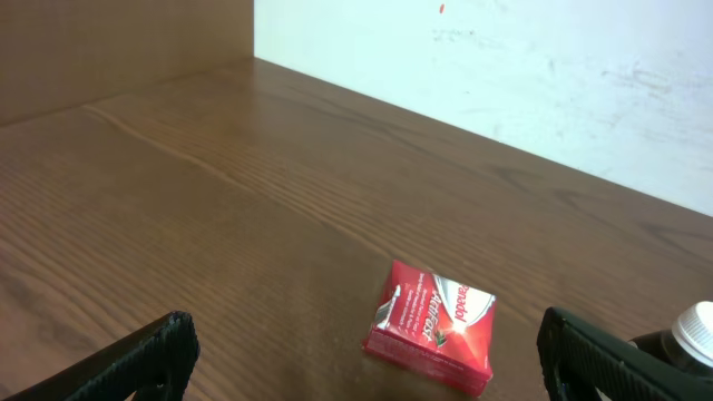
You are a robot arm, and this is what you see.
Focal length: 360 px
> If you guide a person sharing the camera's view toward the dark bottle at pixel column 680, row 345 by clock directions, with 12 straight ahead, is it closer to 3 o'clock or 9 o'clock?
3 o'clock
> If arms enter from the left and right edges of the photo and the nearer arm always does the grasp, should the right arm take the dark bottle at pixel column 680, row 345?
yes
